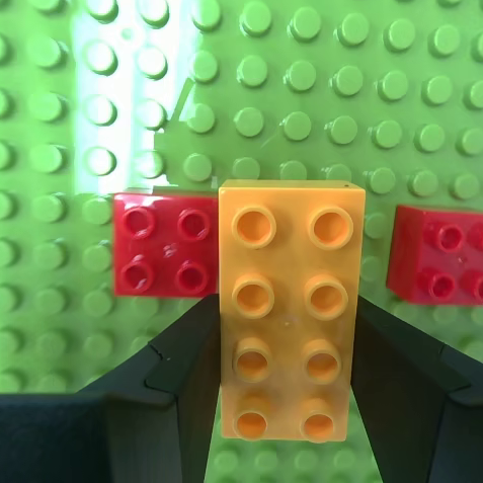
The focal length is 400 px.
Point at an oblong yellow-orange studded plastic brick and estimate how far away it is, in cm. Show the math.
Position in the image: (290, 234)
Endpoints: (221, 310), (355, 312)
Apparent size = sqrt((355 - 221)^2 + (312 - 310)^2) = 134 px
Real size: about 3.1 cm
Distance from the camera = focal length * real size / apparent size = 400 * 3.1 / 134 = 9.3 cm
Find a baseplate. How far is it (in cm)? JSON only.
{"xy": [429, 102], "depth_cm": 13.9}
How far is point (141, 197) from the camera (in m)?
0.118
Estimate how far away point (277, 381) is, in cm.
9.8
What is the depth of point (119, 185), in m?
0.135
